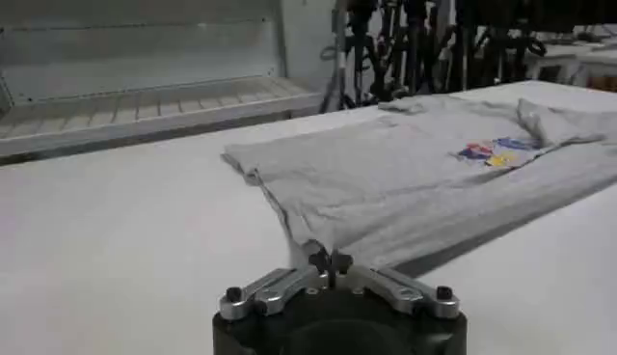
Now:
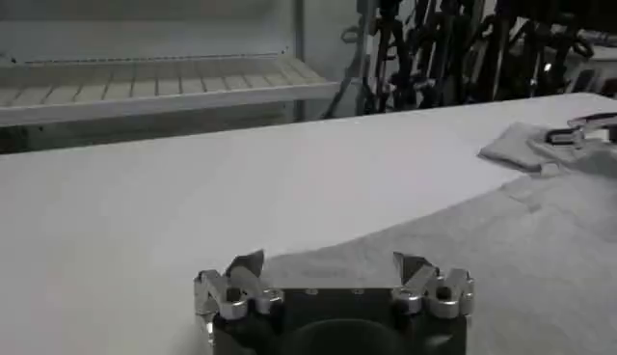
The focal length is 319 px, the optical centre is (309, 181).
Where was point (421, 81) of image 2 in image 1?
[397, 88]
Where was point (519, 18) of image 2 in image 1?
[479, 27]
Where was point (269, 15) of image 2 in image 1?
[254, 42]
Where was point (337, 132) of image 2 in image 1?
[317, 124]
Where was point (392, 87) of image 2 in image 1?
[371, 95]
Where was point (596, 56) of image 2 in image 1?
[551, 54]
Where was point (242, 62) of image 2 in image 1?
[233, 84]
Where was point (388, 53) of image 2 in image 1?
[363, 64]
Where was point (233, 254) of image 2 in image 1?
[238, 203]
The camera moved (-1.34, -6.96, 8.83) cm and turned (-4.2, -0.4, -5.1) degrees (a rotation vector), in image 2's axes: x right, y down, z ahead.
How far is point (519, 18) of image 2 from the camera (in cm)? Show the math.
Same point in image 1: (479, 27)
Lens distortion: small
Corrected for the turn = (479, 27) rotated by (4.2, 0.4, 5.1) degrees = (503, 13)
Shift in x = 503 - 519 = -16 px
Pixels from centre = 503 - 309 = 194 px
Depth = (focal length · move right - pixels from centre · move ahead) / shift = (319 · (-1.34) - 194 · 8.83) / (-16) = (-427.46 - 1713.02) / (-16) = -2140.48 / (-16) = 133.8 cm
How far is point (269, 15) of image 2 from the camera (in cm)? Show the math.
Same point in image 1: (254, 42)
Lens distortion: small
Corrected for the turn = (254, 42) rotated by (4.2, 0.4, 5.1) degrees = (268, 9)
Shift in y = 9 - 15 = -6 px, too small to triangulate
Estimated depth ≈ 109.9 cm
